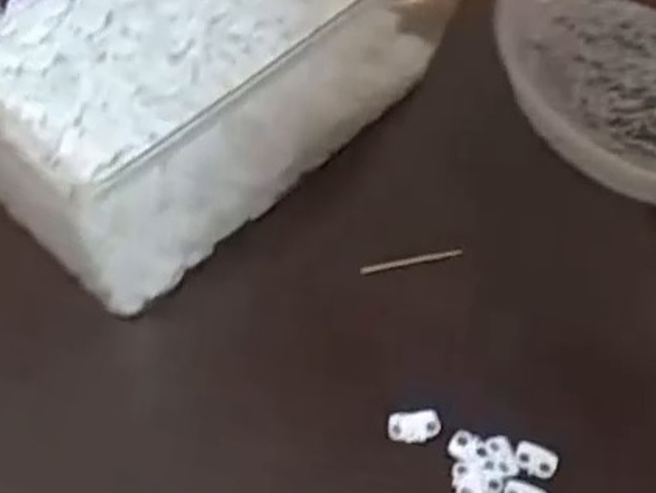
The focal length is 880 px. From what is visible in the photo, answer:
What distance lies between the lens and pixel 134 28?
1.673 ft

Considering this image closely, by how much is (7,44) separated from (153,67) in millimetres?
121

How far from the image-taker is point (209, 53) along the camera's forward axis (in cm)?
50.3

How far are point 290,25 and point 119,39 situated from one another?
102 mm

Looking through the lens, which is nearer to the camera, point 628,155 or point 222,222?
point 222,222

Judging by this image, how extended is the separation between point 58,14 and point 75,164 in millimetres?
138

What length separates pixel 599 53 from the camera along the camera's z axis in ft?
1.878

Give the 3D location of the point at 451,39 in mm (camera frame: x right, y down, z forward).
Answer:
(72, -122, 520)

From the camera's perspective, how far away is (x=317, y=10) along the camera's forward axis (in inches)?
20.82

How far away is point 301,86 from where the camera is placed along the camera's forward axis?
1.552 feet

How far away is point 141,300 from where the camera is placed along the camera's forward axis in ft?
1.481

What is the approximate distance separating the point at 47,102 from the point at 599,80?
340 mm

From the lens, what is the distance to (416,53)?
1.798ft

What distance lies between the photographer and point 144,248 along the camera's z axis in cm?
44.6

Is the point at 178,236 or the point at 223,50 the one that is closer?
the point at 178,236

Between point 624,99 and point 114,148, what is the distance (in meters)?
0.311

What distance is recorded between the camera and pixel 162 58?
49.6 cm

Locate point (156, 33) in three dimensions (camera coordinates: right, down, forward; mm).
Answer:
(-101, -125, 506)

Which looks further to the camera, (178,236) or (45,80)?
(45,80)

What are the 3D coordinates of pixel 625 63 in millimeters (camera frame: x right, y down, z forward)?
(186, -115, 562)

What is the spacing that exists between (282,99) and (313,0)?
0.096 m
